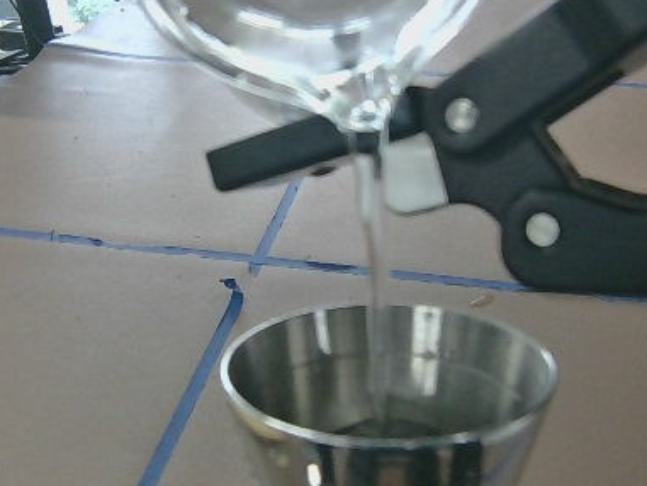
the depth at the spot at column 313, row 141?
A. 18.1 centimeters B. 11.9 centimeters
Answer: A
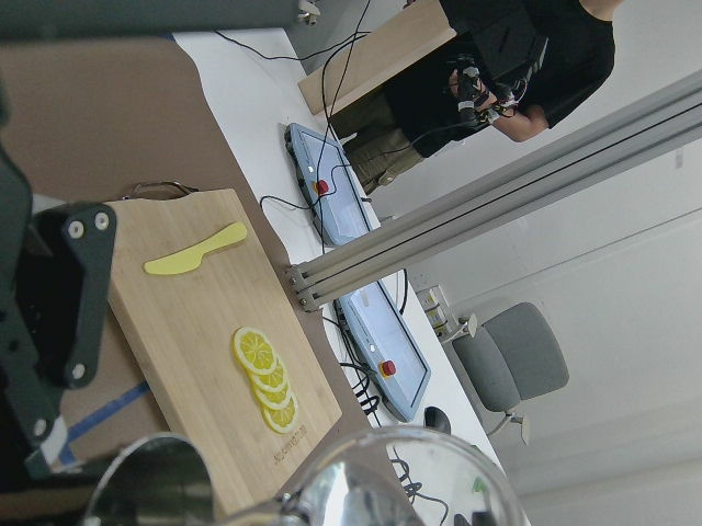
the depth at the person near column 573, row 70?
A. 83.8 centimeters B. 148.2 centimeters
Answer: B
